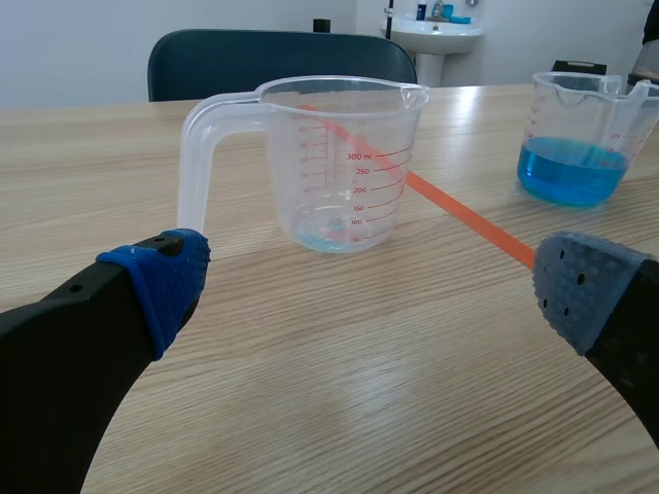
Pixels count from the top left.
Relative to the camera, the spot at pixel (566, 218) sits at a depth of 30cm.
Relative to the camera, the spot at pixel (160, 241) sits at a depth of 9cm.
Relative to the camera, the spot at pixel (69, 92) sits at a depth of 151cm.
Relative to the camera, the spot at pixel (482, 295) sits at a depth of 22cm.
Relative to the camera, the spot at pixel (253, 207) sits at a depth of 29cm.
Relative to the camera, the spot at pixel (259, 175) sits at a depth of 34cm.
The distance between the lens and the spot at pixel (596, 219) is 31cm.
